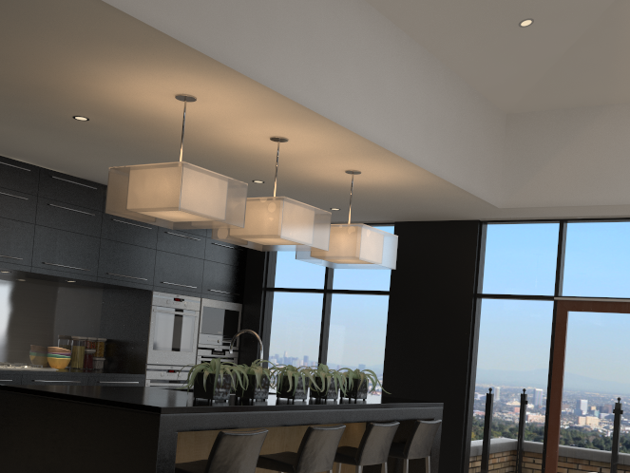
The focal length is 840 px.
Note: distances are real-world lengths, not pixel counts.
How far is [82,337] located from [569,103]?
490 cm

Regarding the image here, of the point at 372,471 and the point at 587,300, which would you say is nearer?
the point at 372,471

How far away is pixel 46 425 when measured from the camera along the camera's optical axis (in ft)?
13.6

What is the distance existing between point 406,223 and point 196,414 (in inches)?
186

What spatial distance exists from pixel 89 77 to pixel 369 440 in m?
2.70

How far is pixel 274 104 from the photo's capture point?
189 inches

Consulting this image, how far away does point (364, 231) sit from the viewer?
5.92 m

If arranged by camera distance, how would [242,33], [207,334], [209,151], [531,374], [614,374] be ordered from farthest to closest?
[207,334] > [531,374] > [614,374] > [209,151] > [242,33]

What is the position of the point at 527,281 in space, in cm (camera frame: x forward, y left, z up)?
(768, -194, -41)

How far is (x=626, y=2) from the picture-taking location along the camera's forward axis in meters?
5.86

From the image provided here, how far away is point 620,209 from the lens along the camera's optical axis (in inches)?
273

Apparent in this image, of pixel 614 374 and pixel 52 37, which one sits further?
pixel 614 374

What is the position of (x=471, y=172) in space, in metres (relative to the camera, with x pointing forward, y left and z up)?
(6.79, -1.25, 0.50)

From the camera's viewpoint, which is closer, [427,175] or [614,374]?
[427,175]

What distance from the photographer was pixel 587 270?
741 centimetres

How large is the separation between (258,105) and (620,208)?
3.50 meters

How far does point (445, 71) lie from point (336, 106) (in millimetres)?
1581

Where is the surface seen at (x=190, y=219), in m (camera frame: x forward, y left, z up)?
(4.83, 0.71, 0.09)

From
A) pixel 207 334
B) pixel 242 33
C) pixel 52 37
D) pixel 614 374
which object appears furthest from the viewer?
pixel 207 334

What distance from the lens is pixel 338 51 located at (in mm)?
5100

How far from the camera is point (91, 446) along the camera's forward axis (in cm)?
396

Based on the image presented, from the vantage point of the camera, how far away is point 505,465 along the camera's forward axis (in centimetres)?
750

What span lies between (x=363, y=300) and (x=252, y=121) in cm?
377
